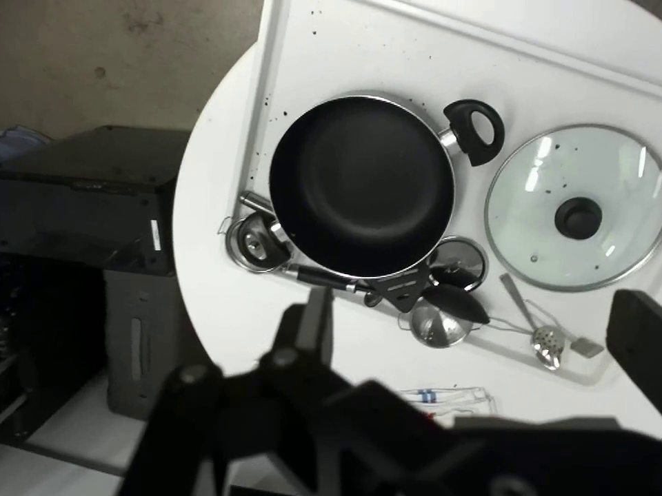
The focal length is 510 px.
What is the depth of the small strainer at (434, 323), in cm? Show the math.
Real size ≈ 6.5 cm
Endpoints: (425, 345), (441, 310)
Size in the image = sqrt((441 - 425)^2 + (345 - 310)^2) = 38 px
Depth = focal length * real size / size in the image = 510 * 6.5 / 38 = 87.2 cm
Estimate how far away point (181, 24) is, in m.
1.562
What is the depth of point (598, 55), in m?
0.635
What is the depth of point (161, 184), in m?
1.259
